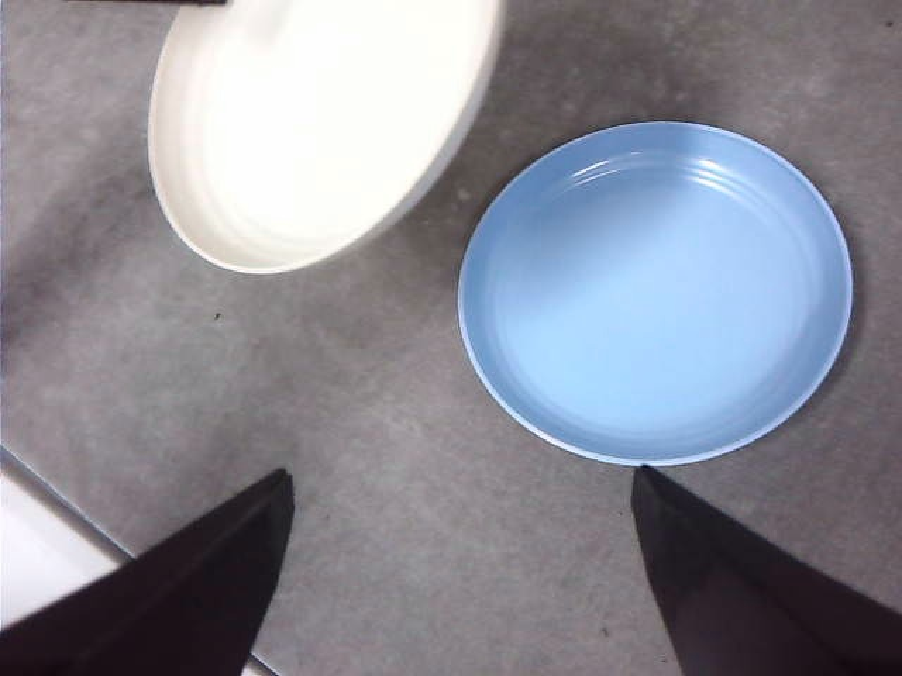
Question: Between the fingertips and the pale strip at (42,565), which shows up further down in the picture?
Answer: the pale strip at (42,565)

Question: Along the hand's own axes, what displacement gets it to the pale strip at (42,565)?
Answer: left: 266 mm / down: 210 mm / forward: 220 mm

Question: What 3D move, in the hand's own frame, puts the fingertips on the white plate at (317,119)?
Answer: left: 73 mm / up: 58 mm / forward: 234 mm

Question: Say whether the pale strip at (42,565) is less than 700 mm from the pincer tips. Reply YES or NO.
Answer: YES

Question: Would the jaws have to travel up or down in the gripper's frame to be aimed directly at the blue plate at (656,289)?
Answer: down

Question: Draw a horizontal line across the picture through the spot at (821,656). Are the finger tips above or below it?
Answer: above

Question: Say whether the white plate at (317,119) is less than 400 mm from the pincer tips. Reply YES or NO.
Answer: YES

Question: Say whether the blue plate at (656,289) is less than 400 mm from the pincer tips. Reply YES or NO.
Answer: YES

